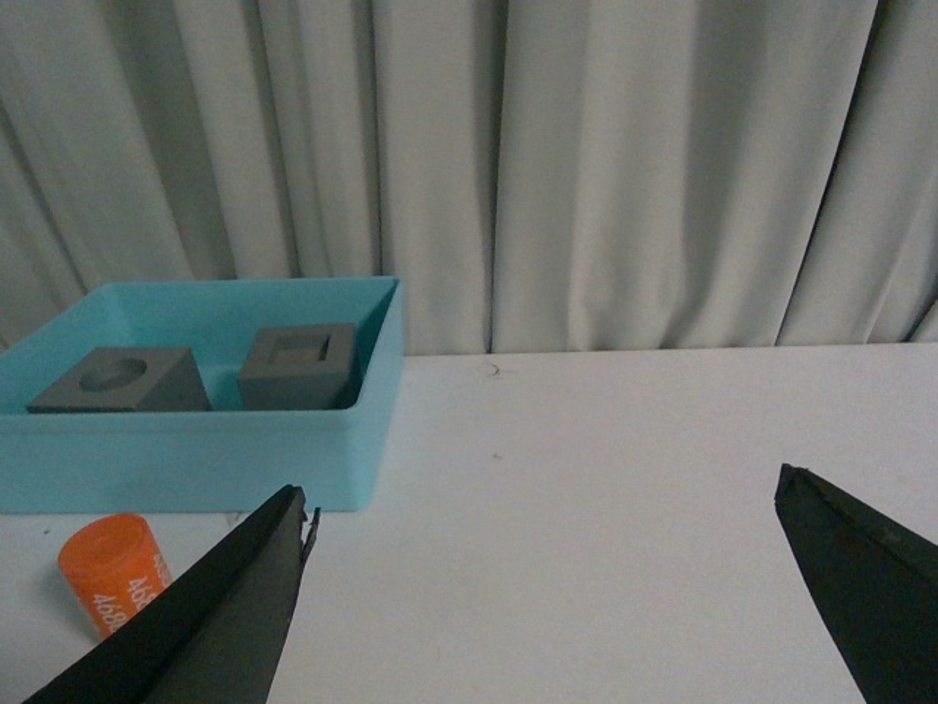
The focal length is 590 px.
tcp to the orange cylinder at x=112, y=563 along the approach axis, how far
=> About 0.151 m.
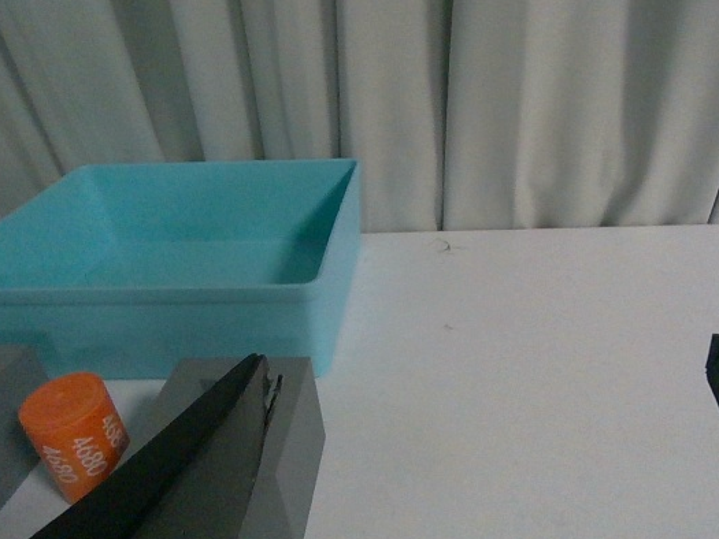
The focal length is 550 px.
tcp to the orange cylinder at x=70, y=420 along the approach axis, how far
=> About 0.152 m.
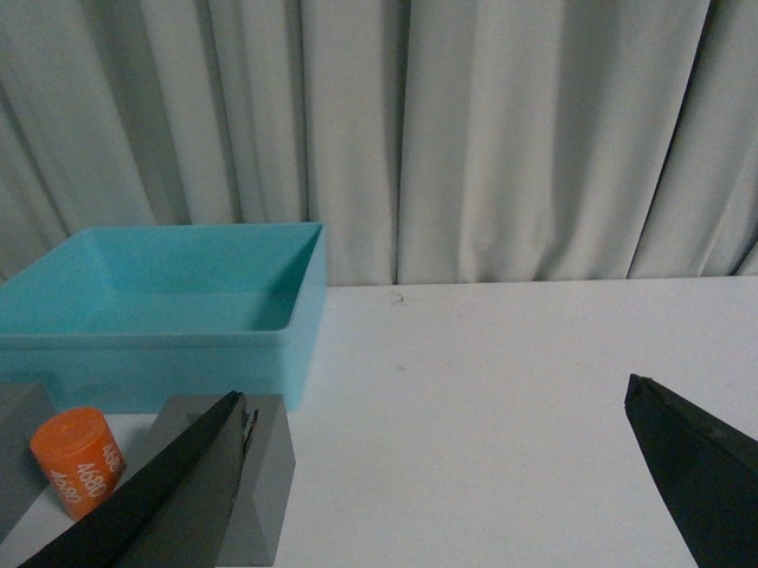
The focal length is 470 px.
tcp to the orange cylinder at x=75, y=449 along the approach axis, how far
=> About 0.152 m.
